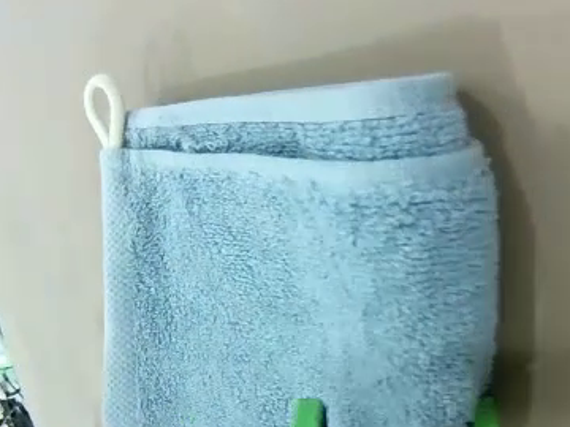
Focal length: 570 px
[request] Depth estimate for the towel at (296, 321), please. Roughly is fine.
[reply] 6 inches.
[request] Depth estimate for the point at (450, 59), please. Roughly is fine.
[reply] 5 inches.
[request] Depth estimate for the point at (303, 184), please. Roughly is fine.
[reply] 5 inches.
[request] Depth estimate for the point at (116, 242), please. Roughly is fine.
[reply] 8 inches.
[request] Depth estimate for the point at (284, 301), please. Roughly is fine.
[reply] 6 inches.
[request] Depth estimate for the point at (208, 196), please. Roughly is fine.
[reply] 7 inches.
